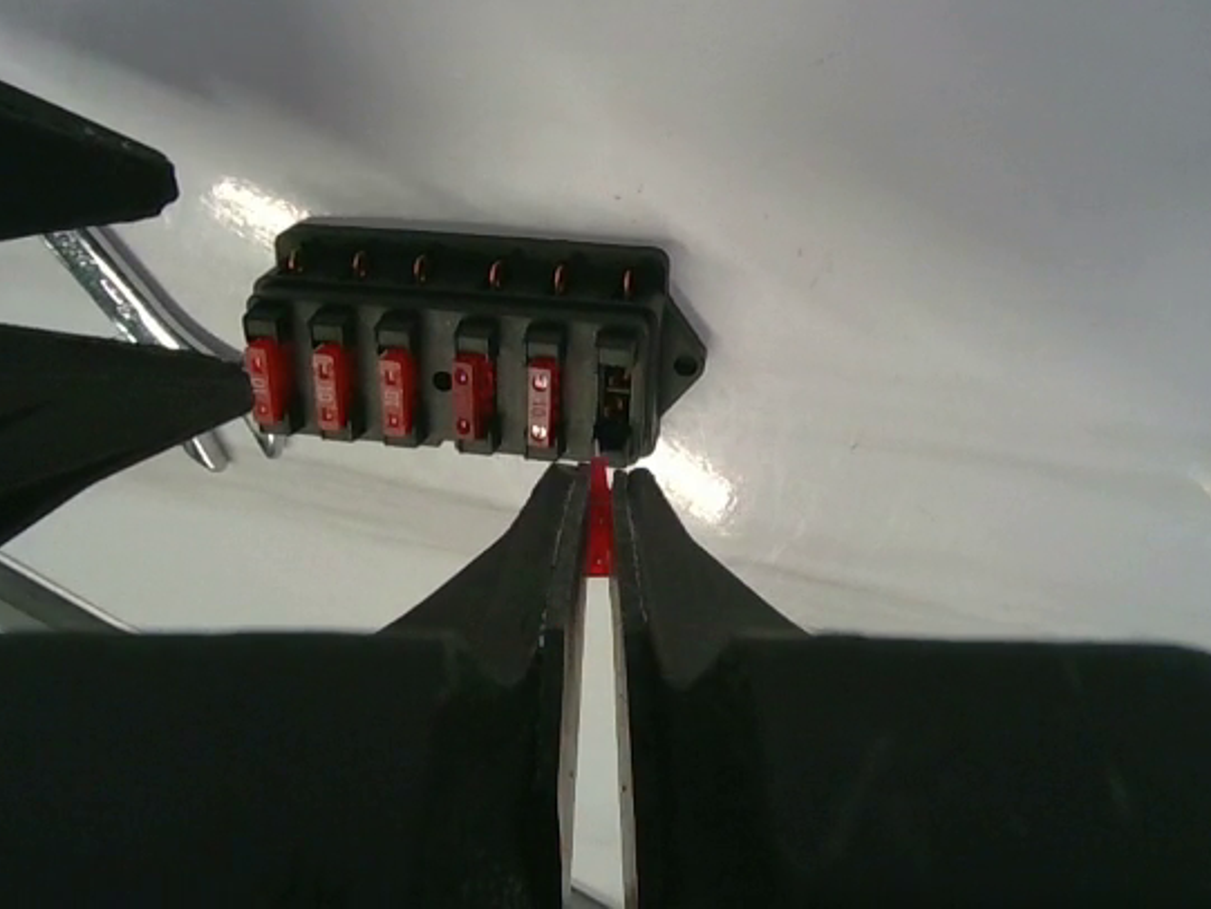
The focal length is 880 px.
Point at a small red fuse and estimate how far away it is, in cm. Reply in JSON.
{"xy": [332, 366], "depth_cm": 18.9}
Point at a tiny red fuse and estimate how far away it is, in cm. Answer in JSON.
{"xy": [542, 415], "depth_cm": 18.7}
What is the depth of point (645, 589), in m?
0.089
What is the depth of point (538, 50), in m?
0.189
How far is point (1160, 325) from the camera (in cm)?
19.6
